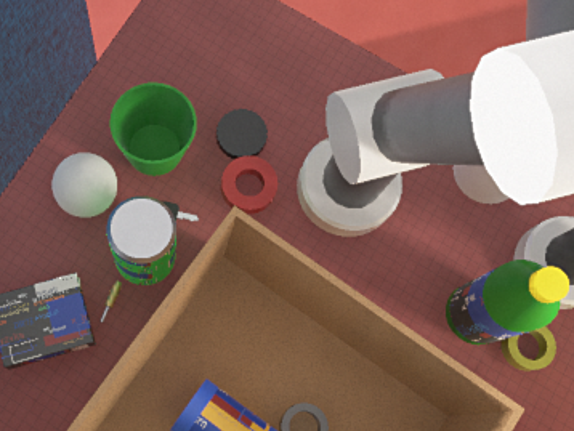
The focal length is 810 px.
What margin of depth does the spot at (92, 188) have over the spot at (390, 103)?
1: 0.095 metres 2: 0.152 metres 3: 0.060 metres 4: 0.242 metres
2
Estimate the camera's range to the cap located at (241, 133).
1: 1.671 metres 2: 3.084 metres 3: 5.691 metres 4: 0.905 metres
4
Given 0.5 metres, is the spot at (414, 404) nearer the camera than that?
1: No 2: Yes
1
